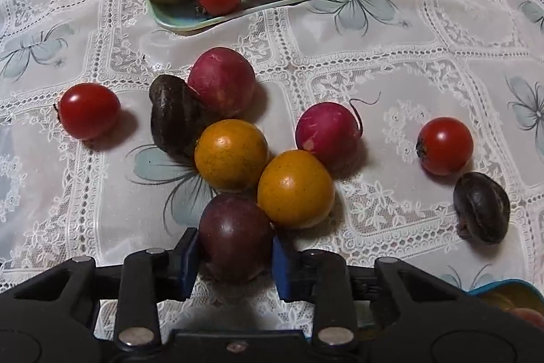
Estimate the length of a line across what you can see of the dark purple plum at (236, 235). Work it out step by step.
True span ~ 4.3 cm
Endpoints: (236, 194), (236, 283)
Span in pixels = 283 - 194 = 89 px
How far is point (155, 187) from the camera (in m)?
0.18
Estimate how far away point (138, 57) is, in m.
0.23
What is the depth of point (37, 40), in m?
0.24
